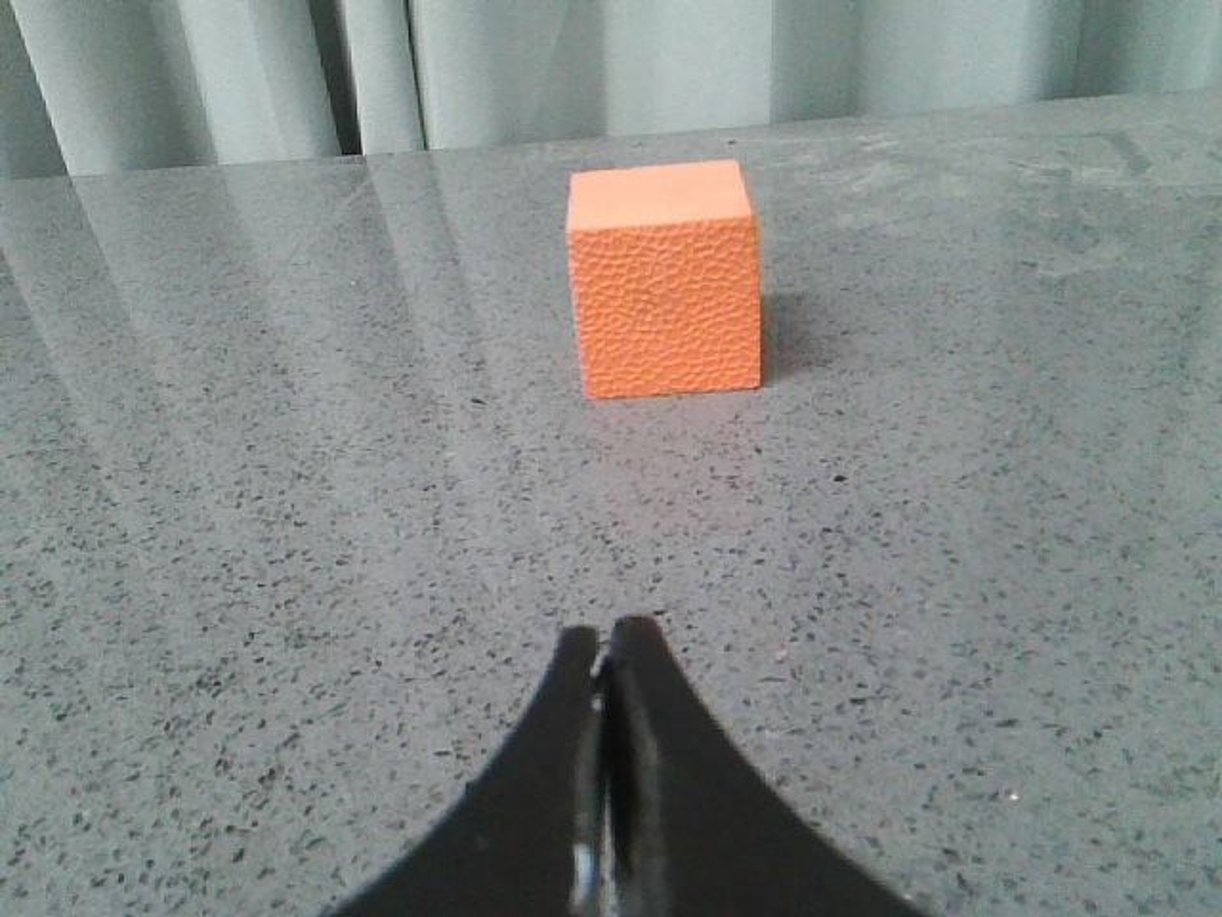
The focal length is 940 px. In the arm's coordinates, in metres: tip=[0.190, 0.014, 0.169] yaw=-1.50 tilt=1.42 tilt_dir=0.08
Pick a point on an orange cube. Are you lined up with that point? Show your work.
Orange cube: at (665, 277)
Going straight down, the gripper lands: below the image
Error right in the image: about 0.014 m
Error up in the image: about 0.193 m
Image right, in the arm's axes = (cos(yaw), sin(yaw)) = (cos(-1.50), sin(-1.50)) = (0.071, -0.997)
Image up, in the arm's axes = (-sin(yaw), cos(yaw)) = (0.997, 0.071)
Move = error right * image right + error up * image up = 0.014 * (0.071, -0.997) + 0.193 * (0.997, 0.071) = (0.193, 0.000) m
New position = tip + move = (0.190, 0.014) + (0.193, 0.000) = (0.383, 0.014) m
Distance to move = sqrt(0.193^2 + 0.000^2) = 0.193 m
Lined up (within 0.02 m)? 0.193 >= 0.02, so no
